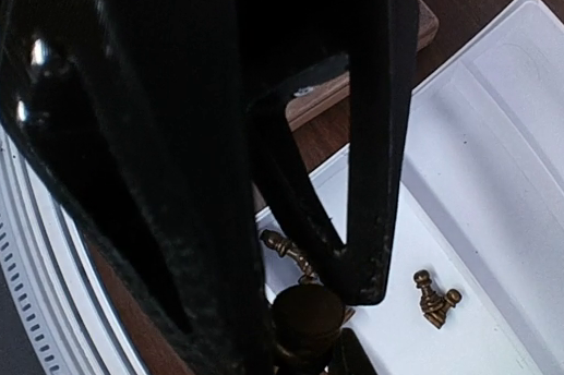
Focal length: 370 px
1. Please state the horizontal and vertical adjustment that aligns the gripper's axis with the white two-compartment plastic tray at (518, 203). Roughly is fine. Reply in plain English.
The in-plane displacement from the gripper axis to the white two-compartment plastic tray at (518, 203) amounts to 15 centimeters right and 4 centimeters down.
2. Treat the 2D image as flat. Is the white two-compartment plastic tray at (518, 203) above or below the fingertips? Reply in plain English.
The white two-compartment plastic tray at (518, 203) appears above the fingertips in the 2D image.
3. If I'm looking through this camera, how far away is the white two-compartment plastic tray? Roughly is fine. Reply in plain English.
The white two-compartment plastic tray lies at roughly 22 centimeters from the camera.
